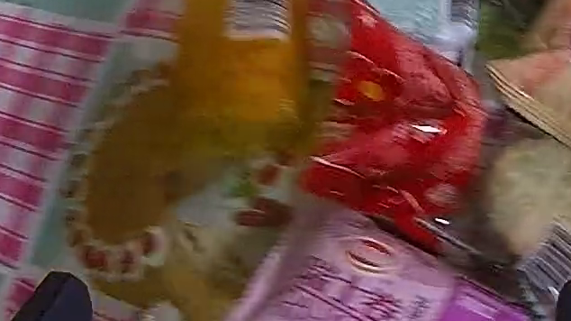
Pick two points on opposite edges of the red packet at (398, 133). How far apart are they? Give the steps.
True size ≈ 5.9 cm
Edges: (378, 217), (420, 42)
Apparent size = √((420 − 378)² + (217 − 42)²) = 180 px
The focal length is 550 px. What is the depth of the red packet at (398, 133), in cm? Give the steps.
Distance = focal length × true size ÷ apparent size = 550 × 5.9 ÷ 180 = 18.0 cm
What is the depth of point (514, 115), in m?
0.209
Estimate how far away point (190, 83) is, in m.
0.193
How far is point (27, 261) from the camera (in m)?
0.204
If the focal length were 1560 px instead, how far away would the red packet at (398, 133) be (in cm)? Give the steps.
Distance = focal length × true size ÷ apparent size = 1560 × 5.9 ÷ 180 = 51.1 cm
